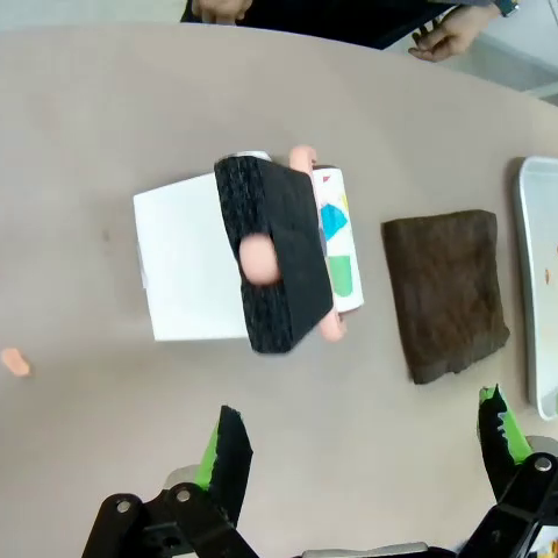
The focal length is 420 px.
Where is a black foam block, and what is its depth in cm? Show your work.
Position in the image: (267, 198)
Opposite edges: (259, 159), (295, 346)
Span in the image = sqrt((295 - 259)^2 + (346 - 159)^2) = 190 px
True span ≈ 7.7 cm
Distance = focal length * true span / span in the image = 420 * 7.7 / 190 = 17.0 cm
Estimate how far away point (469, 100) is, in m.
0.456
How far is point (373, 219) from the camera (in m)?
0.382
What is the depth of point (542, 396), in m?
0.571
